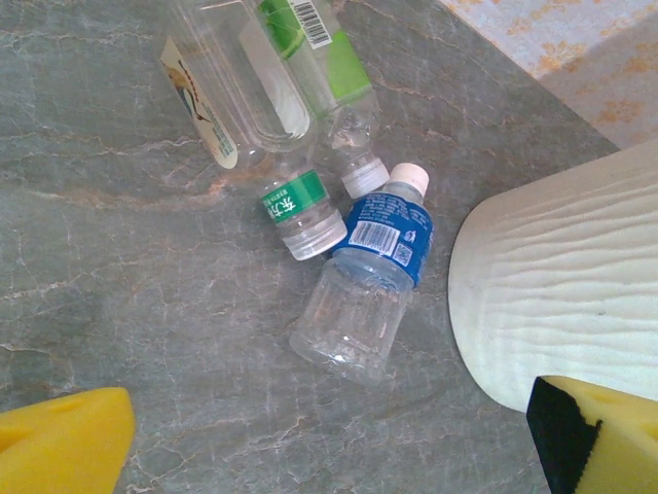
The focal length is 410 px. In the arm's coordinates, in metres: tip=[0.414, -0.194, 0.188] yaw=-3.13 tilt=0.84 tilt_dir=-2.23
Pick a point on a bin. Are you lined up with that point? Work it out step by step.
Bin: at (555, 298)
Spot straight below the gripper: (164, 351)
Offset right in the image ≈ 0.233 m
Offset up in the image ≈ 0.029 m
Image right, in the arm's axes = (cos(yaw), sin(yaw)) = (cos(-3.13), sin(-3.13)) = (-1.000, -0.012)
Image up, in the arm's axes = (-sin(yaw), cos(yaw)) = (0.012, -1.000)
Move = offset right * image right + offset up * image up = 0.233 * (-1.000, -0.012) + 0.029 * (0.012, -1.000) = (-0.233, -0.032) m
Target = tip + move = (0.414, -0.194) + (-0.233, -0.032) = (0.181, -0.226) m
Distance to move = sqrt((-0.233)^2 + (-0.032)^2) = 0.235 m
Lined up (within 0.02 m)? 0.235 >= 0.02, so no
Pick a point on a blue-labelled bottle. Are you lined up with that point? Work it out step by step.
Blue-labelled bottle: at (365, 283)
Spot straight below the gripper: (164, 351)
Offset right in the image ≈ 0.110 m
Offset up in the image ≈ 0.040 m
Image right, in the arm's axes = (cos(yaw), sin(yaw)) = (cos(-3.13), sin(-3.13)) = (-1.000, -0.012)
Image up, in the arm's axes = (-sin(yaw), cos(yaw)) = (0.012, -1.000)
Move = offset right * image right + offset up * image up = 0.110 * (-1.000, -0.012) + 0.040 * (0.012, -1.000) = (-0.110, -0.041) m
Target = tip + move = (0.414, -0.194) + (-0.110, -0.041) = (0.304, -0.235) m
Distance to move = sqrt((-0.110)^2 + (-0.041)^2) = 0.117 m
Lined up (within 0.02 m)? 0.117 >= 0.02, so no
